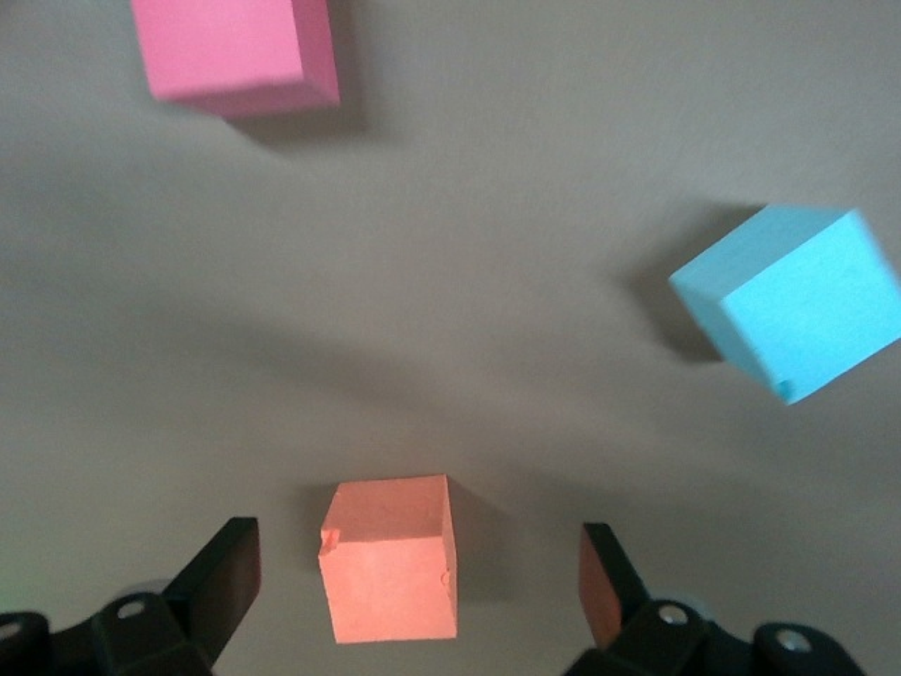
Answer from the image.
Question: In gripper-forward terms, how far away is the small matte orange-pink foam cube seen at (389,552) from the tips?
(a) 5 inches
(b) 4 inches
Answer: (b) 4 inches

Question: Which way must you shift to be aligned with the blue block seen at (796,295): left or right?
(a) right
(b) left
Answer: (a) right

Question: Determine whether the small matte orange-pink foam cube seen at (389,552) is positioned to the right of the gripper in the frame.
(a) Yes
(b) No
Answer: (b) No

Question: fingertips to the blue block seen at (796,295), forward component along the gripper's axis only in inches?
Answer: 2 inches

